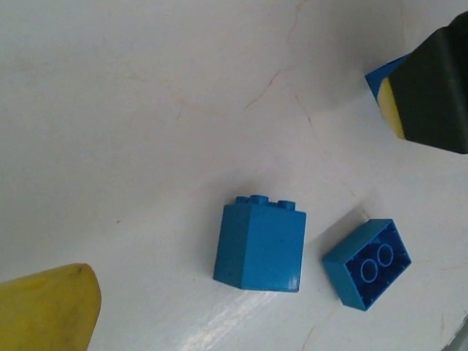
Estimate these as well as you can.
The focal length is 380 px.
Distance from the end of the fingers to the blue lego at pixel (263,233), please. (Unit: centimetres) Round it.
8
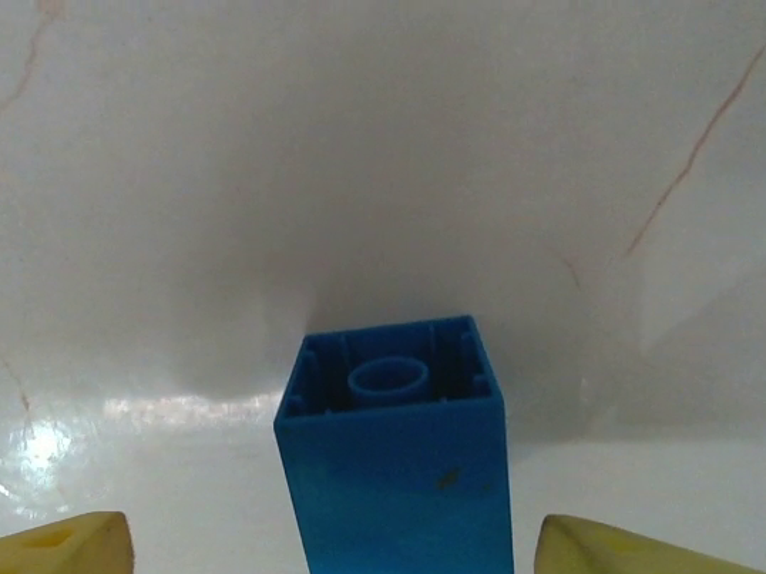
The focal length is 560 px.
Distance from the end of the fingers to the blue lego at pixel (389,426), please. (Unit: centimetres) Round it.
3
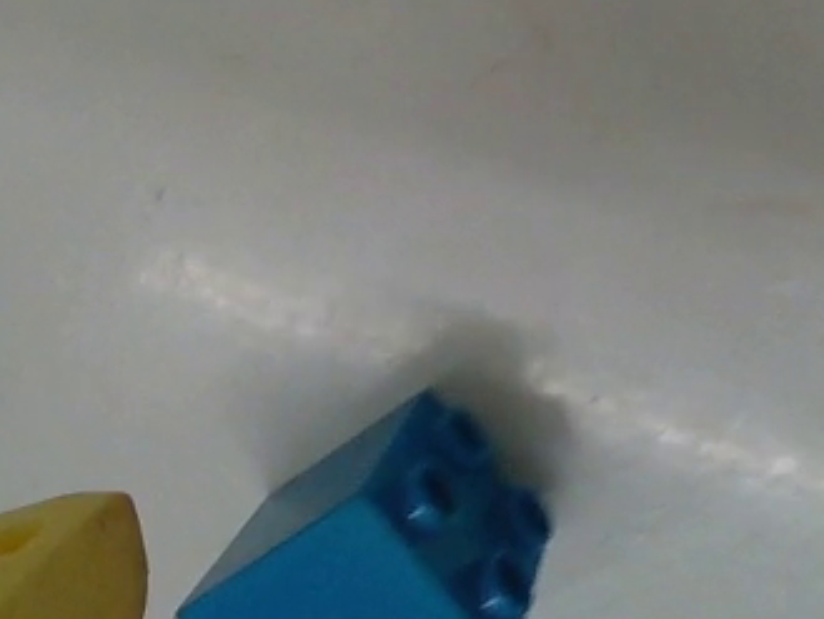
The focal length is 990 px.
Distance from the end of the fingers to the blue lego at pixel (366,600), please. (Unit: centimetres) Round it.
5
